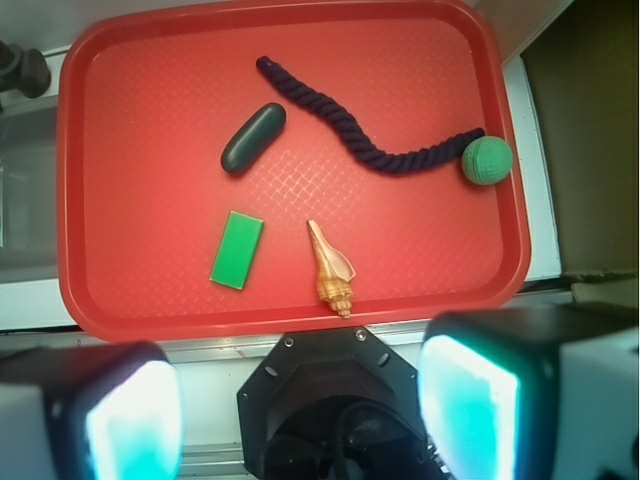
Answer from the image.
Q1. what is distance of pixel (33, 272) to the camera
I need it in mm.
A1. 276

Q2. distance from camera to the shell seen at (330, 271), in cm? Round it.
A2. 25

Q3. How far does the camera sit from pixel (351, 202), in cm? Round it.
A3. 28

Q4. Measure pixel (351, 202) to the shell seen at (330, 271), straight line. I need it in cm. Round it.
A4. 6

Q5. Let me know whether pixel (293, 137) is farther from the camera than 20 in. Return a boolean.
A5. False

